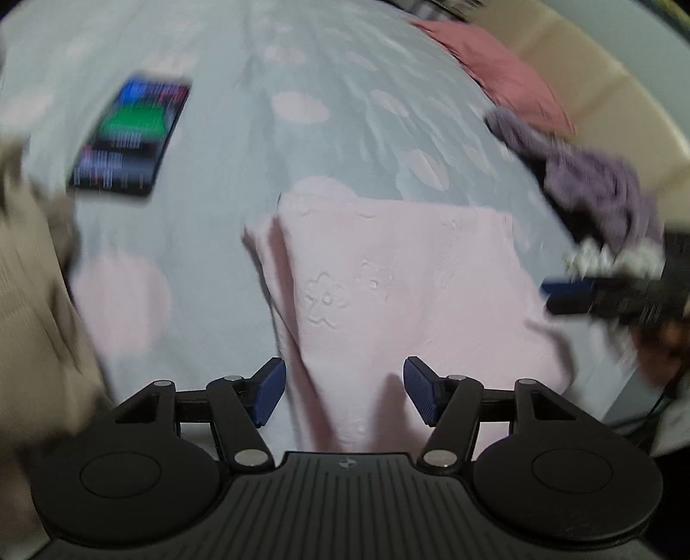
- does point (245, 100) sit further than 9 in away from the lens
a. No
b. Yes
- b.
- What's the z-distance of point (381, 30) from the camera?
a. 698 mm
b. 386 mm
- a.
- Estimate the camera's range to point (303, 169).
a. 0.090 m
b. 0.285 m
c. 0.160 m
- b.
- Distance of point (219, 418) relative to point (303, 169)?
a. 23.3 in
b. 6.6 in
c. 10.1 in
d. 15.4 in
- c.
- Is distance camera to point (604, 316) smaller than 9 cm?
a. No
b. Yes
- a.
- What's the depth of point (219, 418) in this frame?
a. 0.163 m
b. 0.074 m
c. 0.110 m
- b.
